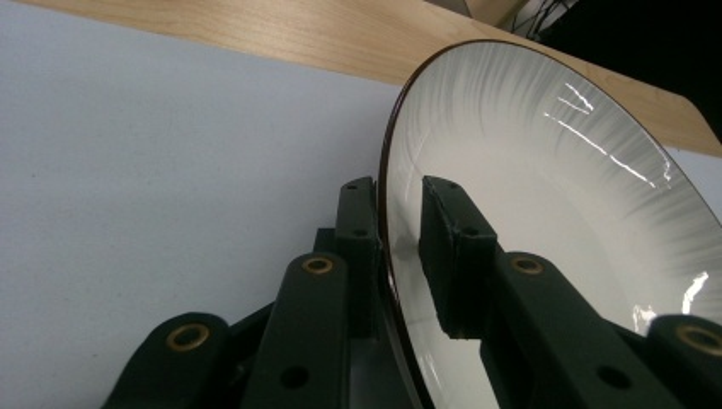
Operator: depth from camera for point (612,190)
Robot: Along the camera's viewing axis, point (612,190) is 17.8 centimetres out.
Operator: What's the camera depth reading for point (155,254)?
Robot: The camera sees point (155,254) at a depth of 9.9 centimetres.
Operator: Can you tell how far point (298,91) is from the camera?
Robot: From the look of it, point (298,91) is 14.3 centimetres from the camera.
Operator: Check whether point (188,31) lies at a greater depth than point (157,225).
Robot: Yep
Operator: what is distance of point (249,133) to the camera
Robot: The depth at point (249,133) is 12.6 centimetres.
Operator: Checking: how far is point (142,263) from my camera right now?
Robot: The depth of point (142,263) is 9.7 centimetres.
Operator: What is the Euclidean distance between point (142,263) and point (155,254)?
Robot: The real-world distance between point (142,263) and point (155,254) is approximately 0.4 centimetres.
